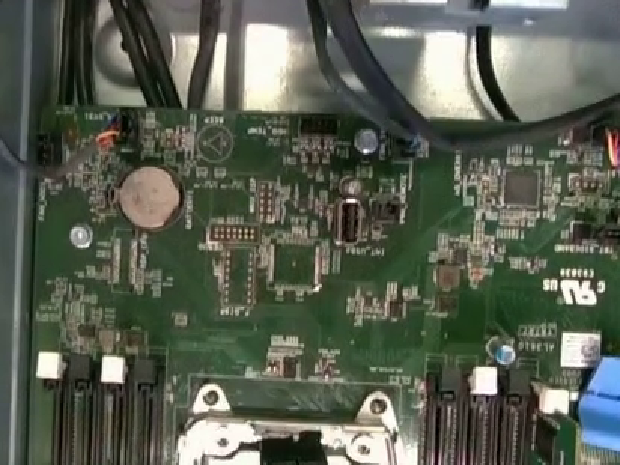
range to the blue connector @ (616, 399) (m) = 0.203
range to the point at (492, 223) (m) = 0.203
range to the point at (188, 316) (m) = 0.199
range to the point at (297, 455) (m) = 0.140
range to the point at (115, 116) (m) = 0.178
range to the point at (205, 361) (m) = 0.199
